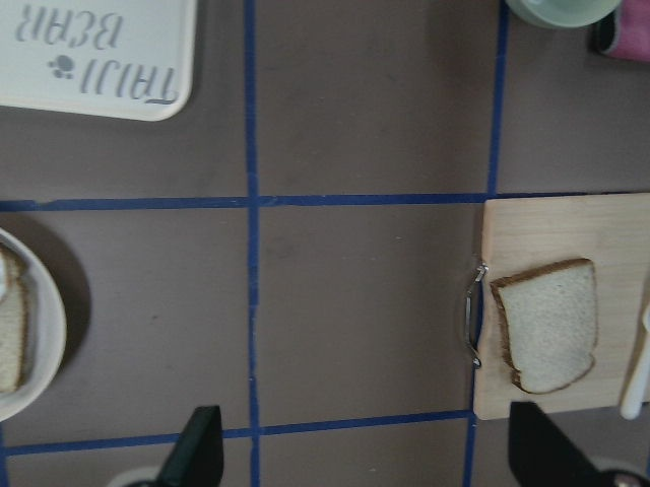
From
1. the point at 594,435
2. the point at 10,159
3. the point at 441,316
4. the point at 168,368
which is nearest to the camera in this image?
the point at 10,159

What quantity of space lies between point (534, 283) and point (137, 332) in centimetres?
39.2

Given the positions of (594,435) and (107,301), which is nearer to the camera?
(107,301)

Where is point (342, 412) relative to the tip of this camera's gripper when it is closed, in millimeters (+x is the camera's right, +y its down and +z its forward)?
(5, 120, 337)

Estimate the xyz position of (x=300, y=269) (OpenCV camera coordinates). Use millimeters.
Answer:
(-26, 25, 462)

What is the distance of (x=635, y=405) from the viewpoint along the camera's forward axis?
53.0 cm

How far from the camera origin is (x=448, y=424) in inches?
20.41

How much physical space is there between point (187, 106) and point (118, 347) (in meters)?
0.236

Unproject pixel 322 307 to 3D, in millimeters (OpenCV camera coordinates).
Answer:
(-5, 64, 472)

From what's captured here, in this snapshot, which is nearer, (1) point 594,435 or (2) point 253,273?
(2) point 253,273

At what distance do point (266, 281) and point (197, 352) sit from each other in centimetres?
9.8

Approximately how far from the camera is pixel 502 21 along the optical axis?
443 mm

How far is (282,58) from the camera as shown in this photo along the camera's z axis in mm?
422

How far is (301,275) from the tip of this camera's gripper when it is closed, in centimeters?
30.6

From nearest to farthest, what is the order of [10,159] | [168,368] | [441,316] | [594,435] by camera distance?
[10,159]
[168,368]
[441,316]
[594,435]

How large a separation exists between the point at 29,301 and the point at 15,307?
0.044ft

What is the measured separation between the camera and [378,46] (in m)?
0.432

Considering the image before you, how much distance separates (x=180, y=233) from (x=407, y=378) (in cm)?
27.6

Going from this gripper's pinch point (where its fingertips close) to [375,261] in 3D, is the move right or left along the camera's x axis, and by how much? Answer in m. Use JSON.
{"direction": "right", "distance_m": 0.036}

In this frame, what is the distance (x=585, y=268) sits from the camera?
1.562 feet

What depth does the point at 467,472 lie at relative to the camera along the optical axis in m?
0.534

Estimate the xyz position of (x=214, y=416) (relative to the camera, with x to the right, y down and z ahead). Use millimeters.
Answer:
(-33, 51, 139)

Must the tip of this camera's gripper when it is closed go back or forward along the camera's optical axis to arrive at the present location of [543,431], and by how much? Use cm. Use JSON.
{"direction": "back", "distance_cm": 3.6}

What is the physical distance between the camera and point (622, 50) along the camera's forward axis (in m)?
0.448

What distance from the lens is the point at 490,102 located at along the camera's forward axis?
1.497 feet

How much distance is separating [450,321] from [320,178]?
20.4 cm
